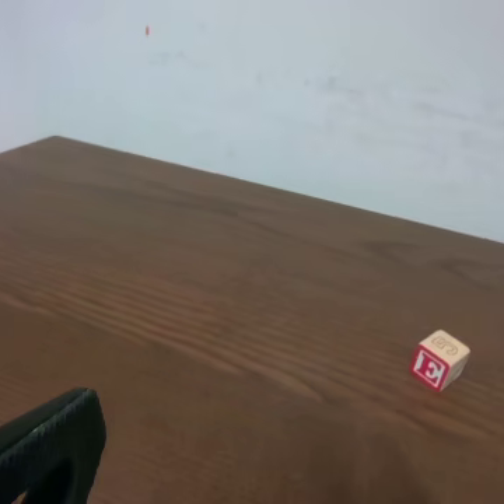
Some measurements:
Q: Going 10 centimetres along the direction the fingers point: short of the red-faced block still?
A: Yes.
Q: Figure out whether the red-faced block lies left or right of the hand.
A: right
